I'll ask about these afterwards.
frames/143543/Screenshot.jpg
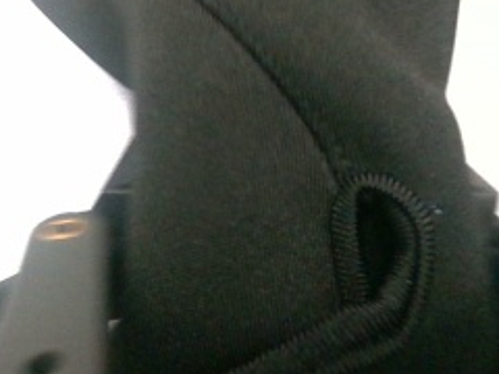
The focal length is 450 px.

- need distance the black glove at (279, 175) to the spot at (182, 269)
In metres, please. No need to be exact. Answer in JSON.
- {"value_m": 0.02}
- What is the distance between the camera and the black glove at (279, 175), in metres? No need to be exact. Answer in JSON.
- {"value_m": 0.08}
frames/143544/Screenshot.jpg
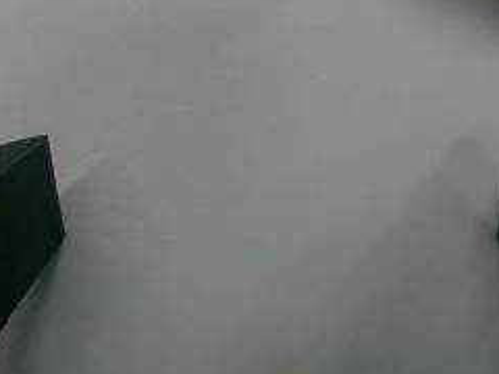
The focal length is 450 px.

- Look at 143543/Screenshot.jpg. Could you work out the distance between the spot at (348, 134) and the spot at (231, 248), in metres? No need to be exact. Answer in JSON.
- {"value_m": 0.03}
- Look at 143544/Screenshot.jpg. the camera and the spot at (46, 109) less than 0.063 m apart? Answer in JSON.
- {"value": false}
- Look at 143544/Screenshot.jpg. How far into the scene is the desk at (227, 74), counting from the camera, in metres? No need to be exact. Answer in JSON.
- {"value_m": 0.11}
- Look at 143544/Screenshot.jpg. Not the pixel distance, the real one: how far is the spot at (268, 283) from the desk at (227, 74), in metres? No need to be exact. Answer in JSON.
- {"value_m": 0.05}
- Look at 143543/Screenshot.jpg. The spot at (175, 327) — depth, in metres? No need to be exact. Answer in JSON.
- {"value_m": 0.08}
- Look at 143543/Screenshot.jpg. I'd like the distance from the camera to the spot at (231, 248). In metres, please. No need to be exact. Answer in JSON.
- {"value_m": 0.08}
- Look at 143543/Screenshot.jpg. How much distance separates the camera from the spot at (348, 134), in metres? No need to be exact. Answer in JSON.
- {"value_m": 0.08}
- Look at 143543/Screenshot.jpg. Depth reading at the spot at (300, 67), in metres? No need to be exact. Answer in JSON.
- {"value_m": 0.08}
